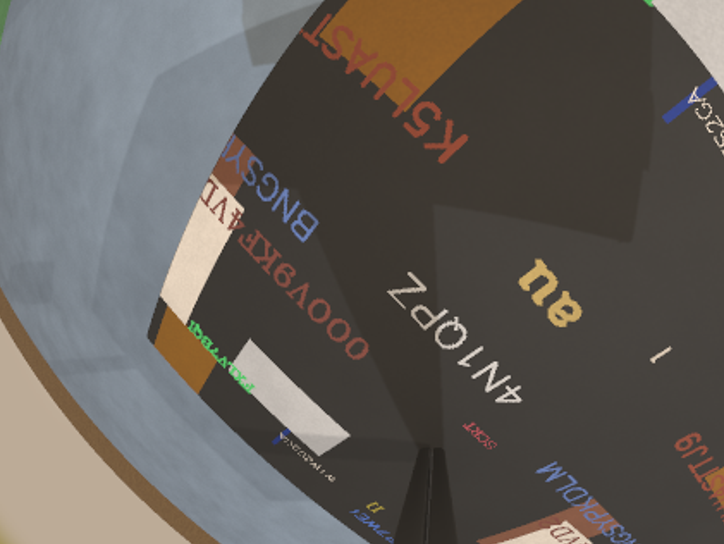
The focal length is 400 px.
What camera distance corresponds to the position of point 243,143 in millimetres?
81

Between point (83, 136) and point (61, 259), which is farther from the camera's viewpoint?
point (61, 259)

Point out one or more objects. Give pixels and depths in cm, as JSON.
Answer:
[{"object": "box", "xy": [544, 257], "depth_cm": 6.3}]

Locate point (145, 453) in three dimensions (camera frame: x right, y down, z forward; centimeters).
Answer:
(-27.3, 20.3, 39.9)

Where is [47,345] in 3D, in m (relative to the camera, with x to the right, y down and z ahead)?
(-0.450, 0.080, 0.435)

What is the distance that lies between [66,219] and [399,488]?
1.159 feet

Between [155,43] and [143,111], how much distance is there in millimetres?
41

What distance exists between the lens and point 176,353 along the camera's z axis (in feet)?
0.40

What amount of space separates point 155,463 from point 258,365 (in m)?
0.42

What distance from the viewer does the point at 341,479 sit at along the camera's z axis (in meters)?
0.11

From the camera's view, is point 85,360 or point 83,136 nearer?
point 83,136

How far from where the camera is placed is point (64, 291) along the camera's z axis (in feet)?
1.11

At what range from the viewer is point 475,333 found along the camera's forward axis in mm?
74

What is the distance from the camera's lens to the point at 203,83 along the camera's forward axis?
18.2cm

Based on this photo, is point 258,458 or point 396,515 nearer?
point 396,515

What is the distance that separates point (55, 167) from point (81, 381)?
274 mm

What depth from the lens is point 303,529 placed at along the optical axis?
30.7 cm

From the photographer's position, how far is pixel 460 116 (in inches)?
2.41
